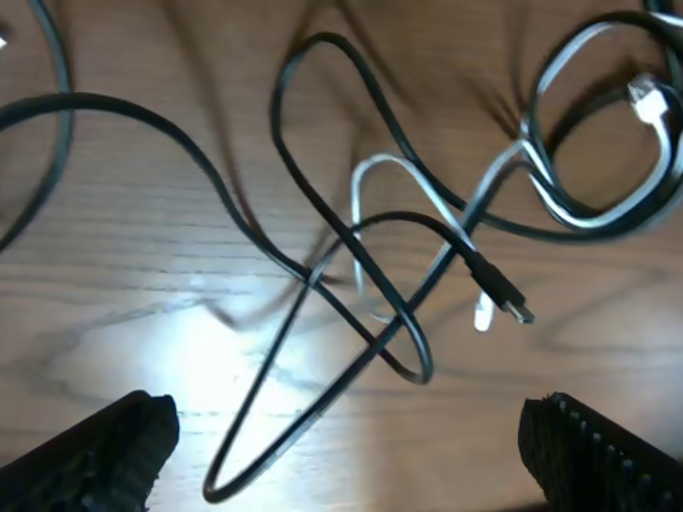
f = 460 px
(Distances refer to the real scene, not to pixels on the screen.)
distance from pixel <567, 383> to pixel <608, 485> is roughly 29 cm
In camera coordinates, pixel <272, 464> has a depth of 29 cm.
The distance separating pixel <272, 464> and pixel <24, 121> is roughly 23 cm.
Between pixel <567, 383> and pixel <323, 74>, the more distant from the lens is pixel <567, 383>.
